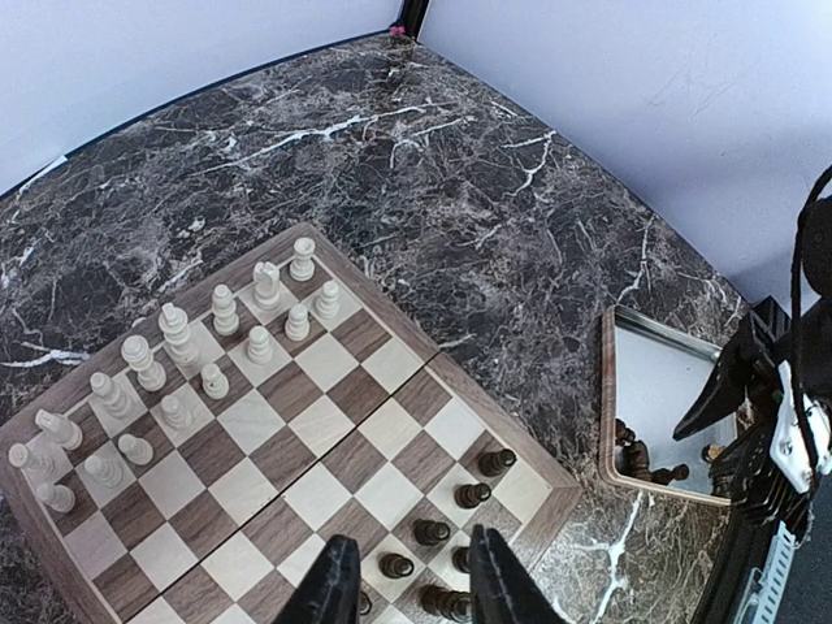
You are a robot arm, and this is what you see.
Project the fingertip-to-board located at 351,436 vector onto the approach axis: how long is it? In centimeters, please. Leave out the unit.
14.3
State the distance between the gripper fingertips and the dark pawn located at 495,462. In centimeters, please. Leave out the unit.
17.0
Which way should I jog the tool to line it up with the board located at 351,436, left or right?
left
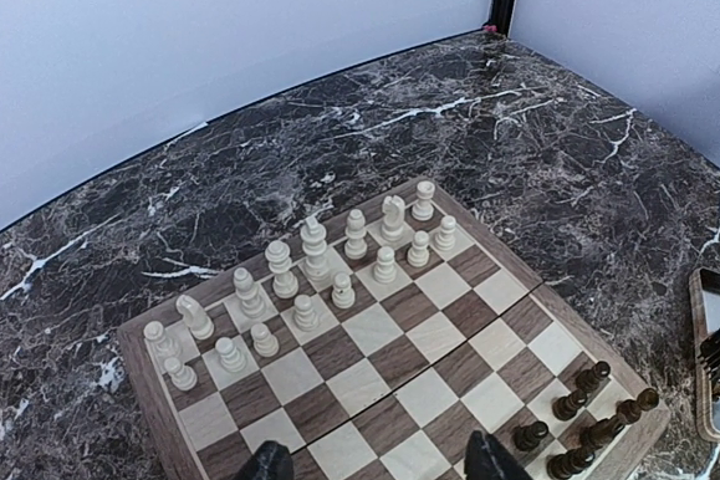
Project the fingertip-to-dark pawn located at 527,435 vector onto the approach axis: how long is it? In centimeters, please. Leave out the unit.
8.5
State the distance between the gripper fingertips and the board located at 453,348. In centimeters, please. Leave out the unit.
18.4
Which way should I jog the tool to line it up with the dark pawn located at 527,435, left or right?
right
